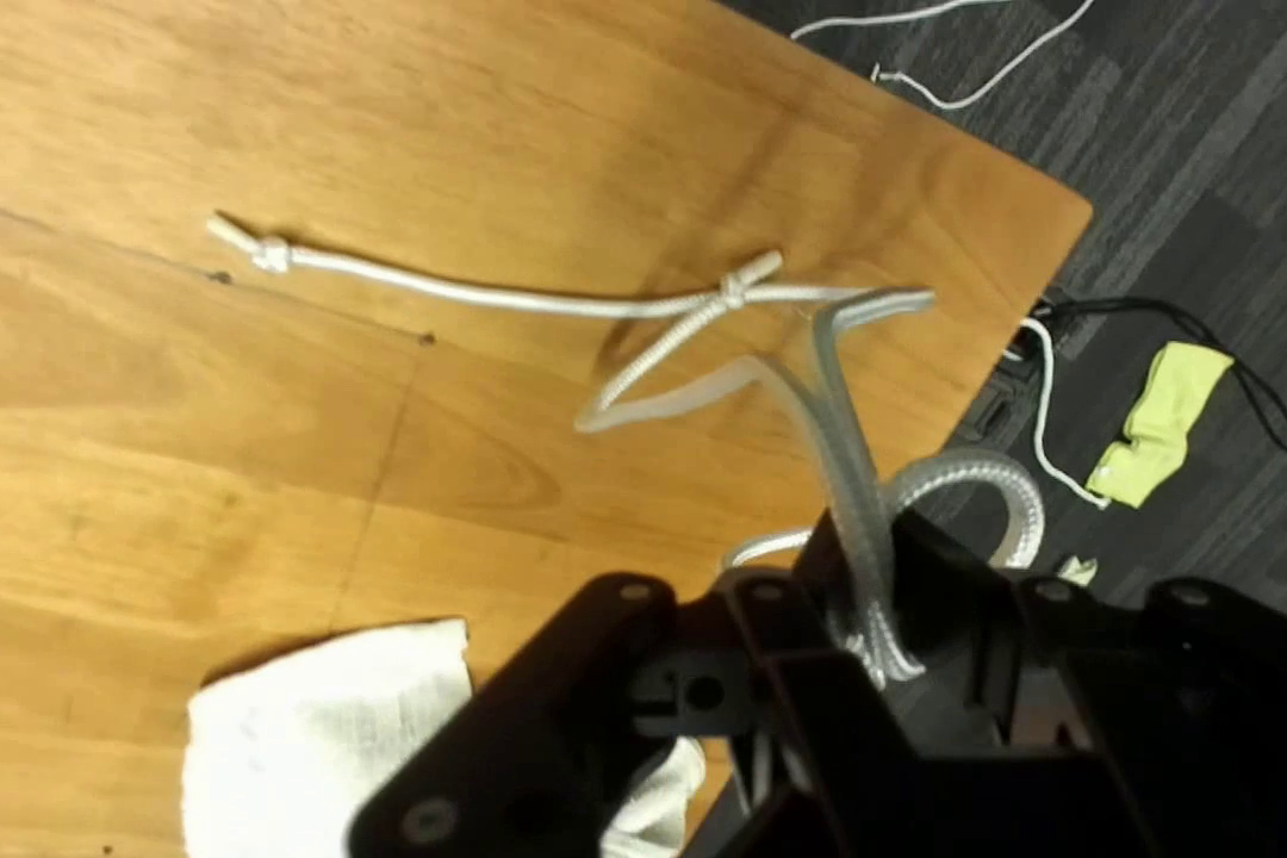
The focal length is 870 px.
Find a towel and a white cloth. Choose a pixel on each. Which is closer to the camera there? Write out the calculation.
Towel: pixel (1137, 462), depth ≈ 170.8 cm
White cloth: pixel (310, 725), depth ≈ 38.3 cm
Comparison: 38.3 < 170.8
Closer to the camera: white cloth
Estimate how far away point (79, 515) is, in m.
0.325
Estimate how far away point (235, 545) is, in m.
0.346
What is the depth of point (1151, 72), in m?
1.277
